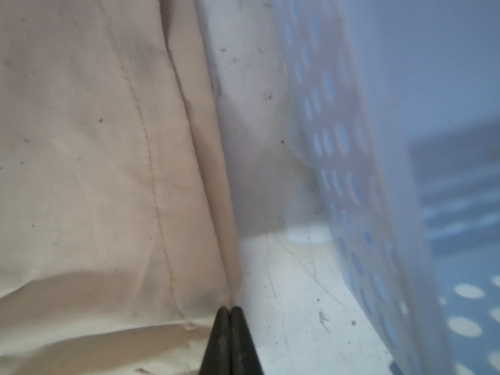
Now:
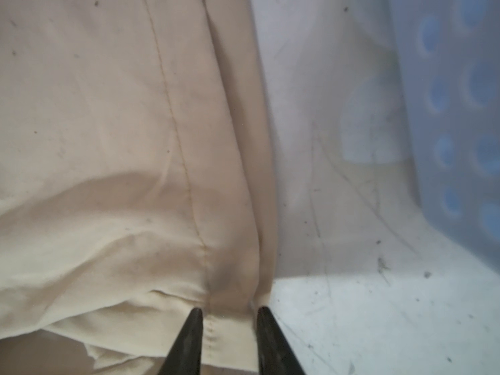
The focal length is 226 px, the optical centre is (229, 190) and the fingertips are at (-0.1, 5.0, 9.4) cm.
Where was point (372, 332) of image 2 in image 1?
[320, 372]
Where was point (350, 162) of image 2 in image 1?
[293, 242]
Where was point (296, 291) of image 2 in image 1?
[261, 343]
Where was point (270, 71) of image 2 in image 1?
[233, 178]
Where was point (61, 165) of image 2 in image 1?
[56, 252]
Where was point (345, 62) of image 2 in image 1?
[284, 174]
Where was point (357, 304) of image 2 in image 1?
[307, 349]
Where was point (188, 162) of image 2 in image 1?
[169, 248]
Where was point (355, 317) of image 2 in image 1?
[307, 360]
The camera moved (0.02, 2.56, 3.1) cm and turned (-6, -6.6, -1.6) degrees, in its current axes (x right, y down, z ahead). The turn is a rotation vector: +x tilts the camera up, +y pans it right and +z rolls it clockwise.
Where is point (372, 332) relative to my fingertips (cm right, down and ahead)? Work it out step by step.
Same point in image 1: (320, 372)
Lens distortion: small
With the camera's turn undone = (320, 372) rotated by (6, 6.6, 1.6) degrees = (339, 346)
Parallax in x = 339 - 372 = -33 px
Pixels from centre = 339 - 229 = 110 px
Depth = (focal length · move right - pixels from centre · move ahead) / parallax = (226 · 0.02 - 110 · 3.1) / (-33) = (4.52 - 341) / (-33) = -336.48 / (-33) = 10.2 cm
Right of the camera ≈ 6.4 cm
Down from the camera ≈ 6.0 cm
From the fingertips = (right, down, depth) - fingertips = (6.4, 6.0, 10.2) - (-0.1, 5.0, 9.4) = (6.5, 1.0, 0.8) cm
Is that point where the fingertips would close? no
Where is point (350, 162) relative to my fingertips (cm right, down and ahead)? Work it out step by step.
Same point in image 1: (293, 242)
Lens distortion: small, but non-square pixels can throw off triangulation
Depth by eye ≈ 9.2 cm
Right of the camera = (x - centre x) · depth / focal length = (350 - 229) · 9.2 / 226 = 4.9 cm
Down from the camera = (y - centre y) · depth / focal length = (162 - 190) · 9.2 / 226 = -1.1 cm
From the fingertips = (right, down, depth) - fingertips = (4.9, -1.1, 9.2) - (-0.1, 5.0, 9.4) = (5.0, -6.1, -0.2) cm
Is that point where the fingertips would close? no
